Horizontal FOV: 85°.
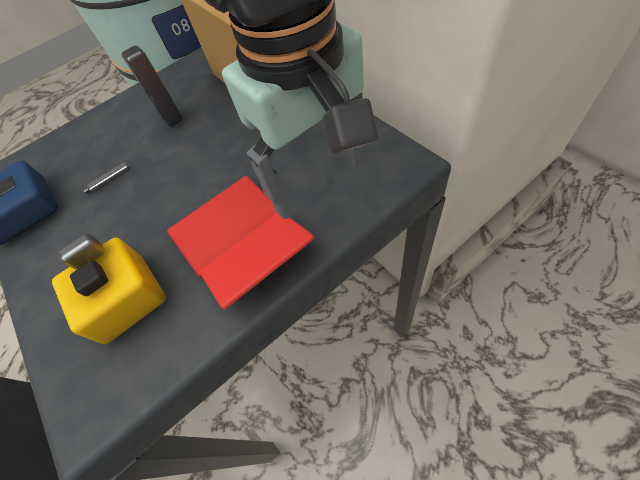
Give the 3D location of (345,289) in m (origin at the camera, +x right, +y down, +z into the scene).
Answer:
(0.095, 0.184, 1.296)

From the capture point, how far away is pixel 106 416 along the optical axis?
379 millimetres

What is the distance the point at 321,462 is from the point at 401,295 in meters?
0.566

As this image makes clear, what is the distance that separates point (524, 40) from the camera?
1.648 ft

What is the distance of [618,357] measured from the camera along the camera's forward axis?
1058 mm

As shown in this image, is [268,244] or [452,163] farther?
[452,163]

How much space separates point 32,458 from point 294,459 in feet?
2.212

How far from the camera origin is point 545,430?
3.250 ft

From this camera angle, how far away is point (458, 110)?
561mm

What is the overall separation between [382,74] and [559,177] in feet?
3.012

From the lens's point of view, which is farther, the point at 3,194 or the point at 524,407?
the point at 524,407

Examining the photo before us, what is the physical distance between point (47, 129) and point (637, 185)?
2.996 m

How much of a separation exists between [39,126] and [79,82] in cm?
42.1

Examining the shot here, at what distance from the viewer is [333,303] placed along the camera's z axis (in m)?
1.274

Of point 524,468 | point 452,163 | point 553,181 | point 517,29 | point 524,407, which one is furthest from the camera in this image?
point 553,181

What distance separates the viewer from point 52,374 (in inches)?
16.26

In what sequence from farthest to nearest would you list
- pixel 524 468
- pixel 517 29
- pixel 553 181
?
1. pixel 553 181
2. pixel 524 468
3. pixel 517 29

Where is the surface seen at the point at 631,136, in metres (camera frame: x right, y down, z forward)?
(1.141, -0.379, 1.274)

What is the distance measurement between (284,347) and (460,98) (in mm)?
964

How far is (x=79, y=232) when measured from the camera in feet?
1.715

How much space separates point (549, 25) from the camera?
525mm

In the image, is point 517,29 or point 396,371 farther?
point 396,371

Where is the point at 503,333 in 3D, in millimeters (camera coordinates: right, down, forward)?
(601, 306, 1139)
